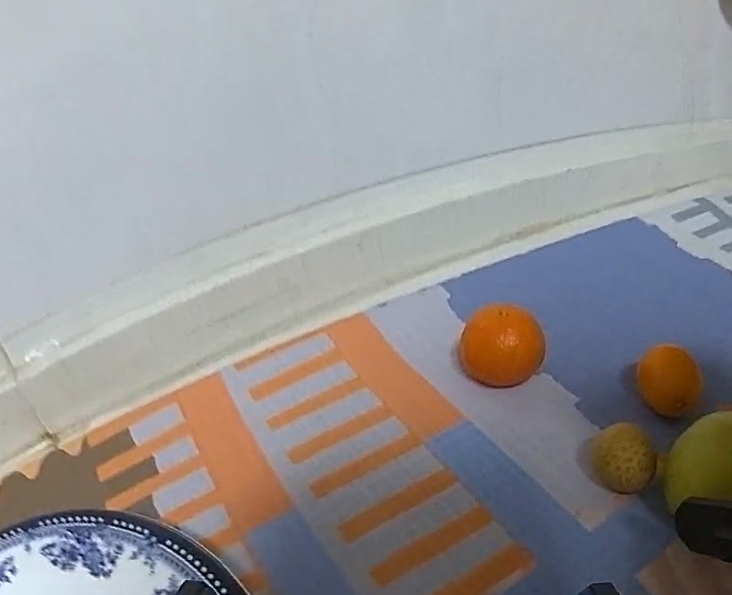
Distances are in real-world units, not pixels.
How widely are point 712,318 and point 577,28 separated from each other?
229mm

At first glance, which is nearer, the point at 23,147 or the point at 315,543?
the point at 315,543

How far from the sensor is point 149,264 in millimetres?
294

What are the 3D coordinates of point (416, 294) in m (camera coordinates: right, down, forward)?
(0.030, -0.002, 0.334)

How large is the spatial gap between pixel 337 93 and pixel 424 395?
0.578 ft

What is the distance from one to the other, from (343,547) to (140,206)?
0.655 feet

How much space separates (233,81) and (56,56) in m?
0.093

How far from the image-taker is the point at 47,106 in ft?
0.765

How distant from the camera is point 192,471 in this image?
241mm

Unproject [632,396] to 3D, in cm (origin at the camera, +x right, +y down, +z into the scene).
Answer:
(12.7, 4.2, 24.5)

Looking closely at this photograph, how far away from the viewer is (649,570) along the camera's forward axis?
16.6 centimetres

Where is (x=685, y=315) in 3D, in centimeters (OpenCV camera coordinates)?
(18.8, 0.1, 29.8)

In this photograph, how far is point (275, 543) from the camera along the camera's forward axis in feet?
0.660

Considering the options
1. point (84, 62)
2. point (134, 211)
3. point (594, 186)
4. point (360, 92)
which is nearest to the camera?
point (84, 62)

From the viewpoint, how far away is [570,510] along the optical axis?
0.195 m

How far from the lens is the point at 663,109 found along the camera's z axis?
447 mm

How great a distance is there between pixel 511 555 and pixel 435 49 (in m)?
0.285

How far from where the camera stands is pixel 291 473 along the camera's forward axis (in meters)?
0.232

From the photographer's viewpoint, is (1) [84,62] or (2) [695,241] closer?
(1) [84,62]

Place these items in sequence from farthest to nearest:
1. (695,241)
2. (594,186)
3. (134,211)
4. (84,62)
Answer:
(594,186) → (695,241) → (134,211) → (84,62)

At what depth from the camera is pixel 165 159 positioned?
0.277 metres

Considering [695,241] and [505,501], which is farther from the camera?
[695,241]

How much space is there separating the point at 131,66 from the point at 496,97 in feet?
0.749
